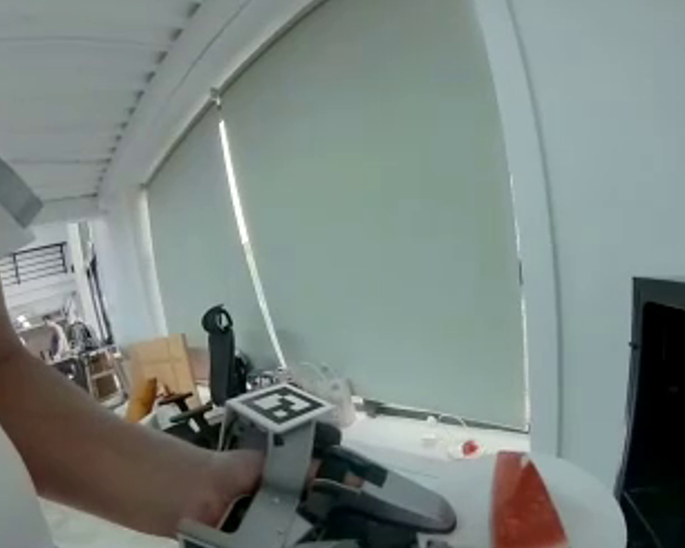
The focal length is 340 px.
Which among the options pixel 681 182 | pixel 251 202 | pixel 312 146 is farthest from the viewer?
pixel 251 202

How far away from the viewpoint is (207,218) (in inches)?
107.59

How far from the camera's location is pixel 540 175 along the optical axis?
881 mm

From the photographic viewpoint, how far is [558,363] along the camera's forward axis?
33.67 inches

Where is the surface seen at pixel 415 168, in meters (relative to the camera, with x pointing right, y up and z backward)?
(0.272, 0.419, -1.347)

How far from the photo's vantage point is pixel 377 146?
1473 mm

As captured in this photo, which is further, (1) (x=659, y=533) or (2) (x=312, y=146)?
(2) (x=312, y=146)

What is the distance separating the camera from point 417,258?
4.535ft

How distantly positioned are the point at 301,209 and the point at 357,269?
0.502 m

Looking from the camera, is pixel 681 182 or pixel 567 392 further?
pixel 567 392

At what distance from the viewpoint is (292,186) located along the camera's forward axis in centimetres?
193.2

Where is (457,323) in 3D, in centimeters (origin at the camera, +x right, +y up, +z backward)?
(44.9, -18.0, -127.1)

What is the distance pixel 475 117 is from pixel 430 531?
49.99 inches

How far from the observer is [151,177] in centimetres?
361.1

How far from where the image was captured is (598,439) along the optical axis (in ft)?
2.456

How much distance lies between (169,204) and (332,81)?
231.3cm

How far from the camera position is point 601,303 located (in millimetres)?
767

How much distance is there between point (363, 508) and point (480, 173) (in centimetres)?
117.8

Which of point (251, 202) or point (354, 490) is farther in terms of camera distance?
point (251, 202)

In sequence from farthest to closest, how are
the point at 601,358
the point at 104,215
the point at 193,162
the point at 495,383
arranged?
the point at 104,215 → the point at 193,162 → the point at 495,383 → the point at 601,358

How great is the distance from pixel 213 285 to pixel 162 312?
142.4 cm

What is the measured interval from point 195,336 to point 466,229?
286.6 cm

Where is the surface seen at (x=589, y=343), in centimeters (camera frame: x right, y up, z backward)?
(69.4, -15.7, -78.9)
